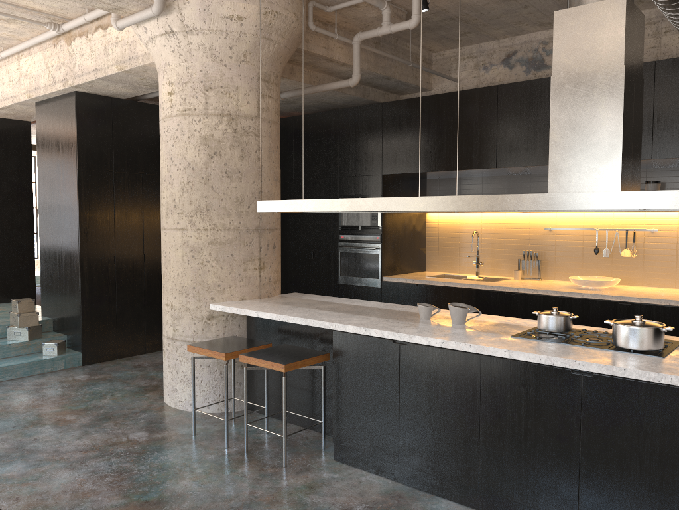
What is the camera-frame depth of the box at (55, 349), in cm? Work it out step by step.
Opposite edges: (42, 348), (66, 348)
True span parallel to the image plane ≈ 26.0 cm
Span in pixels = 66 - 42 = 24 px
Focal length ≈ 590 px
Distance from the camera = focal length · true span / span in pixels = 590 · 26.0 / 24 = 639.2 cm
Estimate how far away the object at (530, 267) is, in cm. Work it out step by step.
Opposite edges: (529, 250), (529, 279)
True span parallel to the image plane ≈ 33.0 cm
Span in pixels = 279 - 250 = 29 px
Distance from the camera = focal length · true span / span in pixels = 590 · 33.0 / 29 = 671.4 cm
